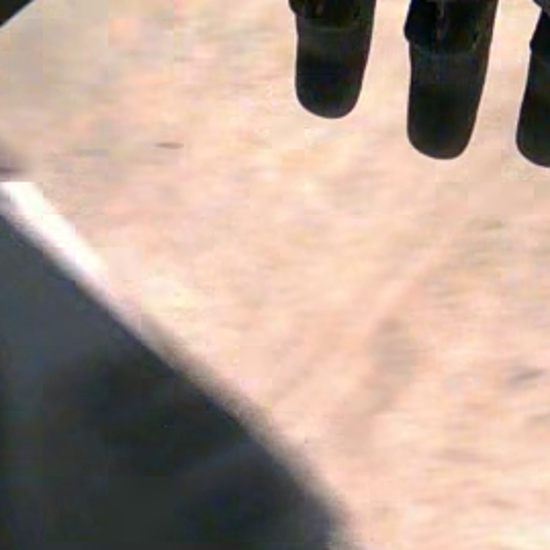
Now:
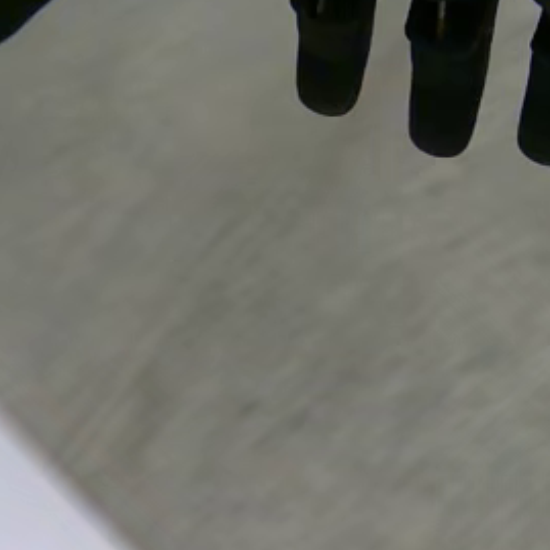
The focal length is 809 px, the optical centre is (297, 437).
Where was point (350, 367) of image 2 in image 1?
out of view
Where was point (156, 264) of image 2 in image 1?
[411, 196]
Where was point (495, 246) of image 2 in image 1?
out of view
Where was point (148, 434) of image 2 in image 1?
[384, 402]
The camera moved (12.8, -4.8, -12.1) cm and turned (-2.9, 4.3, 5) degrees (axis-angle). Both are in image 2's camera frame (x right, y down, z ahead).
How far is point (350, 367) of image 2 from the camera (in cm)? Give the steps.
Same point in image 1: out of view, so can't triangulate
Depth: about 56.9 cm
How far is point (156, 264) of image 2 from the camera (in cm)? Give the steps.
Same point in image 1: (411, 196)
Lens distortion: small
Without the rotation = (411, 196) rotated by (2.9, -4.3, -5) degrees = (328, 146)
Disparity in x = 328 - 156 = 172 px
Pixels from centre = 328 - 297 = 31 px
Depth = (focal length * move right - pixels from centre * move ahead) / disparity = (809 * 12.8 - 31 * (-12.1)) / 172 = (10355.2 - (-375.1)) / 172 = 10730.3 / 172 = 62.4 cm
